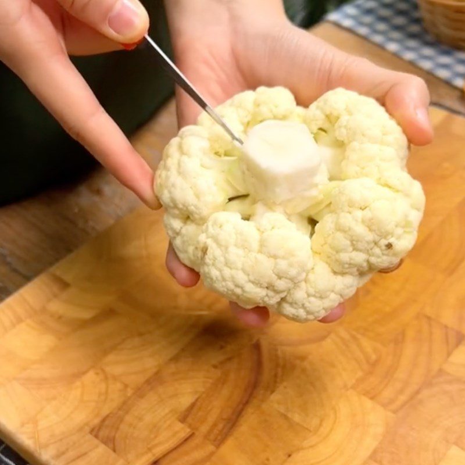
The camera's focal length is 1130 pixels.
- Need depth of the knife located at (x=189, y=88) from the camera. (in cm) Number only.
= 57.3
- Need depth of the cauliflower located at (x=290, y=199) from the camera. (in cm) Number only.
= 54.8
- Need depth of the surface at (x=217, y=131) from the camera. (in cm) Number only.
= 58.1
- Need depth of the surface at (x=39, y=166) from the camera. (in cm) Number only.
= 73.3
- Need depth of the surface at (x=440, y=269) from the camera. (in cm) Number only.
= 64.6
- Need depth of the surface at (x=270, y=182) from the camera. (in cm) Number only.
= 53.8
